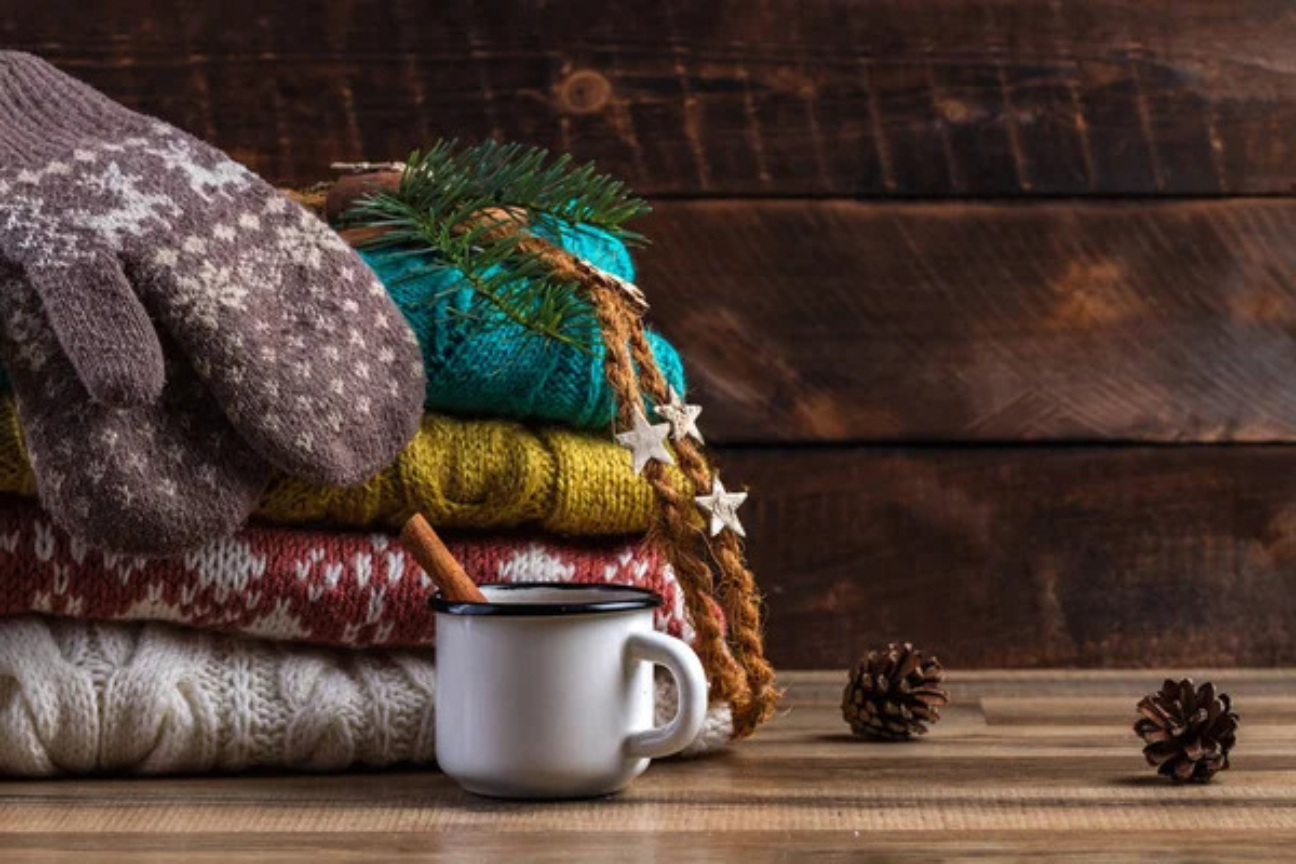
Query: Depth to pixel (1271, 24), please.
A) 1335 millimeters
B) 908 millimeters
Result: A
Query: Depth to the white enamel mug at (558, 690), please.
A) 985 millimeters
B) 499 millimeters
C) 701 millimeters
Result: A
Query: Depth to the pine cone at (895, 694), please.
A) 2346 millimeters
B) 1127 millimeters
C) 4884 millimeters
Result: B
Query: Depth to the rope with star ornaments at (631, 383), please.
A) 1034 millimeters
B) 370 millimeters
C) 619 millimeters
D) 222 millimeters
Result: A
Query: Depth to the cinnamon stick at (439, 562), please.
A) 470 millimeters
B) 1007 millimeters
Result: B
